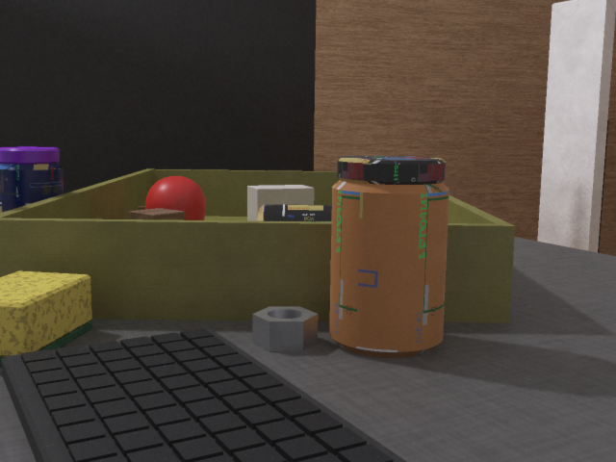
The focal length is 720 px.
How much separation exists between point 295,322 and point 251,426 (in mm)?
154

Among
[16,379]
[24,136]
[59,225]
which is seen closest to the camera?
[16,379]

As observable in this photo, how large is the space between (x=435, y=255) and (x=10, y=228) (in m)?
0.312

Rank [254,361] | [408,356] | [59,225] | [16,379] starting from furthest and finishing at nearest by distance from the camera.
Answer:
[59,225], [408,356], [254,361], [16,379]

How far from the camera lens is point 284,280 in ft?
1.773

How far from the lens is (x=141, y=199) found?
1035mm

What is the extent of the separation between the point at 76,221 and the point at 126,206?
422 millimetres

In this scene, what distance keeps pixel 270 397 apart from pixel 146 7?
105.7 centimetres

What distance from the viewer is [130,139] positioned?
127.3 cm

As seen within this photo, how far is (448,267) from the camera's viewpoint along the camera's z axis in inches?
21.29

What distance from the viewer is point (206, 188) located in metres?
1.118

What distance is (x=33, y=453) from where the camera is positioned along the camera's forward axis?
317 mm

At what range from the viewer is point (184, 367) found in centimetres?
39.4

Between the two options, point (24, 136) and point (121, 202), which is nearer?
point (121, 202)

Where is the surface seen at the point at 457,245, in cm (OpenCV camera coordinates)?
(11.3, 1.1, 53.9)

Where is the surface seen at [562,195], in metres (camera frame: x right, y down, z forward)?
(0.664, -0.092, 1.867)

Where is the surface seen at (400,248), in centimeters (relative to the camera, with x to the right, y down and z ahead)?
(5.8, 1.1, 44.5)

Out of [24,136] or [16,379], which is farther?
[24,136]

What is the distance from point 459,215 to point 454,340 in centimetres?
19.7

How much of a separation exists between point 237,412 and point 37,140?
0.988m

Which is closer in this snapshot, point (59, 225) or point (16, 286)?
point (16, 286)

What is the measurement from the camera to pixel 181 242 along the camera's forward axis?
535mm

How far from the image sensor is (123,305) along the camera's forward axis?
0.542m
